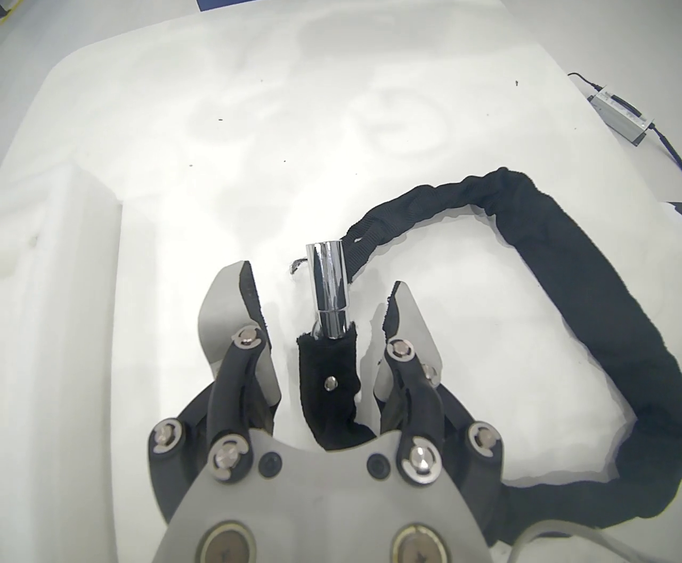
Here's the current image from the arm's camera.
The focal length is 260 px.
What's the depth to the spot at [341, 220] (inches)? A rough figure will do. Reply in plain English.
The camera sees the spot at [341, 220] at a depth of 7 in.

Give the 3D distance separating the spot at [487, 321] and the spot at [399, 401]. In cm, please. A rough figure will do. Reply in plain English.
As the crow flies, the spot at [487, 321] to the spot at [399, 401] is 11 cm.

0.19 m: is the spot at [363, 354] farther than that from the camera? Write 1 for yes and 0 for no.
0

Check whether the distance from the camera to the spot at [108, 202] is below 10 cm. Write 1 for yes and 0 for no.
0

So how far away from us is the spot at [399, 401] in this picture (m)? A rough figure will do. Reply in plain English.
Measured from the camera, the spot at [399, 401] is 0.07 m away.

